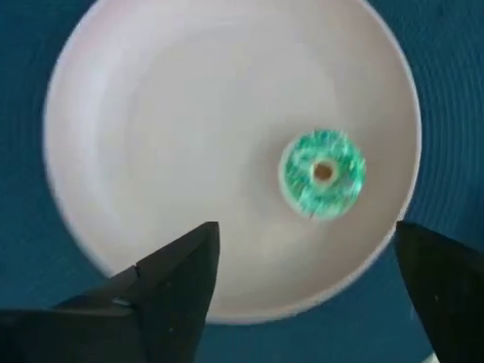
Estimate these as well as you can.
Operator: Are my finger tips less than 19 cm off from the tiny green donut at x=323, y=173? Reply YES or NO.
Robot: YES
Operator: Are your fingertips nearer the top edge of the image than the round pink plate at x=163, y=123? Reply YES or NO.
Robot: NO
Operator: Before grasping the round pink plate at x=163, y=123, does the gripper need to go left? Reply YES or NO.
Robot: YES
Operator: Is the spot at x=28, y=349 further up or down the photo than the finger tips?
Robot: Down
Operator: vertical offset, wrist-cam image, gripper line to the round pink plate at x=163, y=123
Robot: Up: 2.1 cm
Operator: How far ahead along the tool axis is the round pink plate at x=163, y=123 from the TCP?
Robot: 9.4 cm
